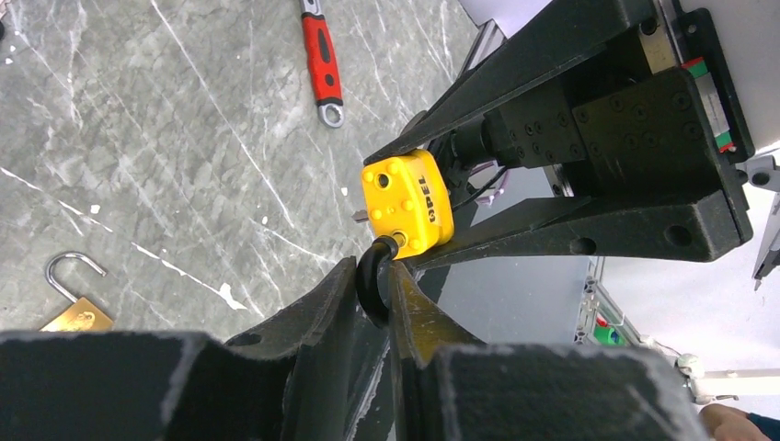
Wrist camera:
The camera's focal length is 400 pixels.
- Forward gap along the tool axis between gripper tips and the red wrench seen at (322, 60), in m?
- Roughly 0.354 meters.
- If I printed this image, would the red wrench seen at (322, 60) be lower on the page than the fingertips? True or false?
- False.
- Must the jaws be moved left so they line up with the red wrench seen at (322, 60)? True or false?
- True
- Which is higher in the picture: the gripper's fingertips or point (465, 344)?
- The gripper's fingertips.
